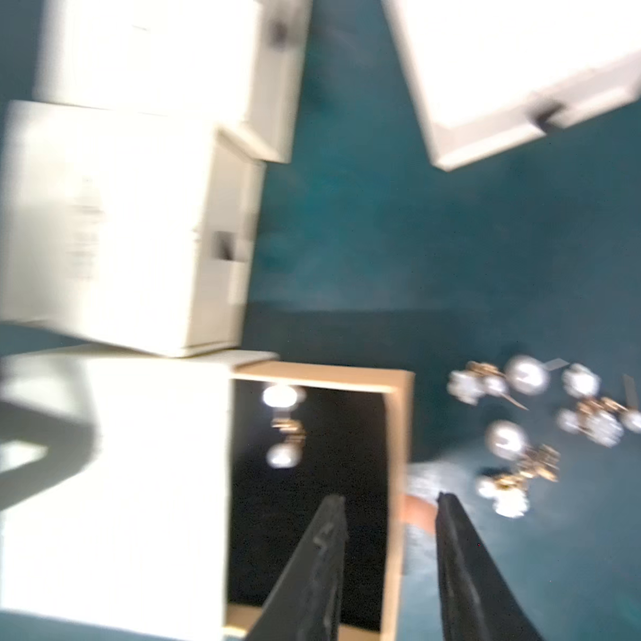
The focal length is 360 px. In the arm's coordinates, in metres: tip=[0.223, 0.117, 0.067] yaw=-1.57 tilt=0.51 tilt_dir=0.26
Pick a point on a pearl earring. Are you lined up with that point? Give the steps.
Pearl earring: at (592, 419)
Where the gripper would land: (390, 470)
Gap right in the picture ≈ 0.079 m
Gap up in the picture ≈ 0.015 m
Picture right, in the arm's axes = (cos(yaw), sin(yaw)) = (cos(-1.57), sin(-1.57)) = (0.001, -1.000)
Picture up, in the arm's axes = (-sin(yaw), cos(yaw)) = (1.000, 0.001)
Move = gap right × picture right + gap up × picture up = 0.079 × (0.001, -1.000) + 0.015 × (1.000, 0.001) = (0.015, -0.079) m
New position = tip + move = (0.223, 0.117) + (0.015, -0.079) = (0.238, 0.038) m
Distance to move = √(0.015² + (-0.079)²) = 0.080 m
Lined up (within 0.02 m)? 0.080 ≥ 0.02, so no
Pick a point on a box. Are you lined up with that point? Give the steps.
Box: at (129, 194)
Where the gripper would land: (390, 470)
Gap right in the picture ≈ -0.098 m
Gap up in the picture ≈ 0.093 m
Picture right, in the arm's axes = (cos(yaw), sin(yaw)) = (cos(-1.57), sin(-1.57)) = (0.001, -1.000)
Picture up, in the arm's axes = (-sin(yaw), cos(yaw)) = (1.000, 0.001)
Move = gap right × picture right + gap up × picture up = -0.098 × (0.001, -1.000) + 0.093 × (1.000, 0.001) = (0.093, 0.098) m
New position = tip + move = (0.223, 0.117) + (0.093, 0.098) = (0.316, 0.215) m
Distance to move = √(0.093² + 0.098²) = 0.135 m
Lined up (within 0.02 m)? 0.135 ≥ 0.02, so no
